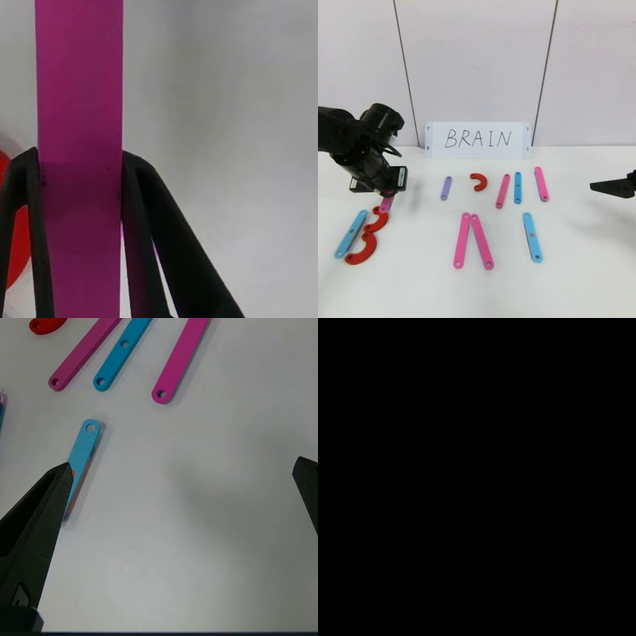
So how far away from us is the pink bar at (78, 70) in this picture? In cm, please. Round it. Digits only. -> 11
So how far away from us is pixel (79, 101) in this picture? In cm, please. Round it. Digits only. -> 11
So how far away from us is pixel (279, 71) in this picture? In cm, please. Round it. Digits only. -> 19
So how far away from us is pixel (114, 119) in this picture? In cm, please. Round it. Digits only. -> 12
So how far away from us is pixel (202, 25) in this picture? In cm, please. Round it. Digits only. -> 18
So how far away from us is pixel (280, 244) in this picture? In cm, please. Round it. Digits only. -> 21
Give me the range from the camera to pixel (167, 28). In cm, please. Round it. Digits only. -> 18
Let me know the depth of pixel (305, 229). In cm, please. Round it. Digits only. -> 21
